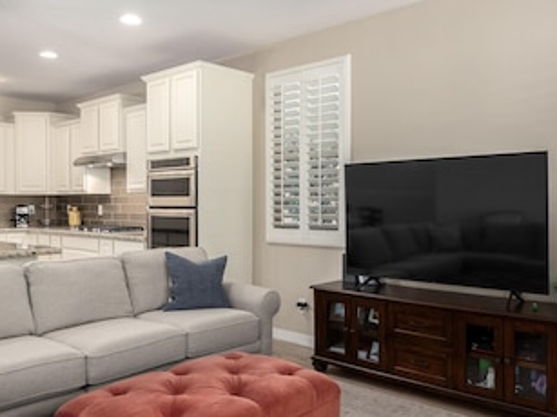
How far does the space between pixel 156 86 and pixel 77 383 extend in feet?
10.5

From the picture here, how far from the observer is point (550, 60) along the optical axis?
3.23 m

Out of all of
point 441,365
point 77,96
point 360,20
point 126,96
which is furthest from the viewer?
point 77,96

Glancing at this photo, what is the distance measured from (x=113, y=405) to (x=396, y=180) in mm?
2332

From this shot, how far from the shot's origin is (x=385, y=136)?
4080 millimetres

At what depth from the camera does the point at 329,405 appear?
2.43 m

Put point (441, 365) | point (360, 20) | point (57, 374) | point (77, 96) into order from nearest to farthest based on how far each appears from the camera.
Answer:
point (57, 374), point (441, 365), point (360, 20), point (77, 96)

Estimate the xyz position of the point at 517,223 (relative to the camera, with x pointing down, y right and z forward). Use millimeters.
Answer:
(92, 1408, 3091)

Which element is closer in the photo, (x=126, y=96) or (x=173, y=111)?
(x=173, y=111)

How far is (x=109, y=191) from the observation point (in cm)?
702

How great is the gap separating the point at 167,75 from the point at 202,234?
1532 mm

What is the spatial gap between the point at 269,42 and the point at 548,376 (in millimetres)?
3531

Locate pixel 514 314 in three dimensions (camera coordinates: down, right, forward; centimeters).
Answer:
(59, 131, 293)

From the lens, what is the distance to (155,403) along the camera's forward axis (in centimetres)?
213

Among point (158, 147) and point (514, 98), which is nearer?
point (514, 98)

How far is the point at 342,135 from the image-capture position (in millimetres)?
4362

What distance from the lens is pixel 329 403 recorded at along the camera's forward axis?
2.43 m

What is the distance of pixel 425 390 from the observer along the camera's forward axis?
11.0 feet

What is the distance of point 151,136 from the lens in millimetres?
5283

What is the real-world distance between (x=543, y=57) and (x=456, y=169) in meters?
0.87

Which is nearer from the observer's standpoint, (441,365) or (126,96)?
(441,365)

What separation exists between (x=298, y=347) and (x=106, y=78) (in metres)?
3.90

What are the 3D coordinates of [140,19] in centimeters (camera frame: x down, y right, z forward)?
(-148, -106, 431)
